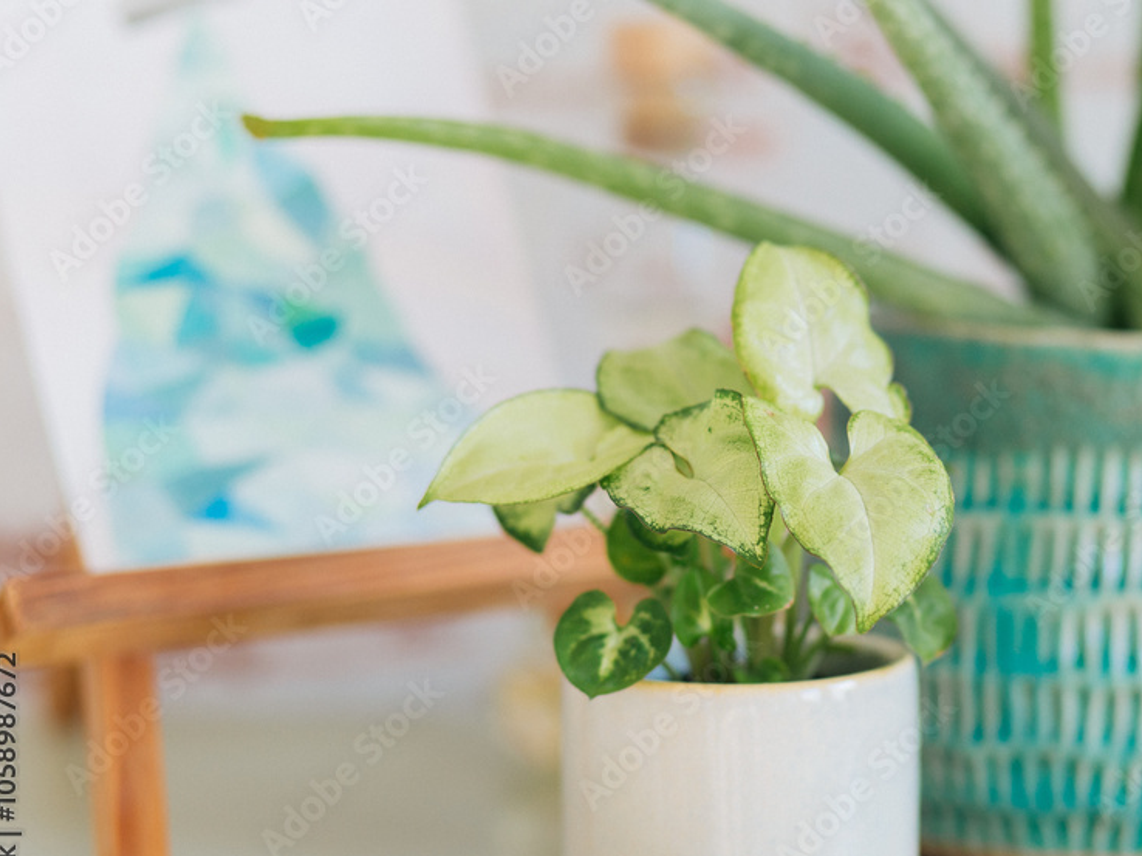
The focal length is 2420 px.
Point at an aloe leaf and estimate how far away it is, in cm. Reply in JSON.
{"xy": [684, 202], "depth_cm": 64.3}
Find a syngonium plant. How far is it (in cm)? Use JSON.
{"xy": [729, 486], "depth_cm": 54.0}
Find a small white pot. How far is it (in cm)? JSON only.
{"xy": [745, 835], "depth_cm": 57.5}
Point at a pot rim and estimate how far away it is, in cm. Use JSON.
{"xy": [1131, 338], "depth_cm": 64.3}
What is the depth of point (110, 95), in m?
0.74
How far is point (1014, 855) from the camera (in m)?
0.66
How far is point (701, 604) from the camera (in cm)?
57.8
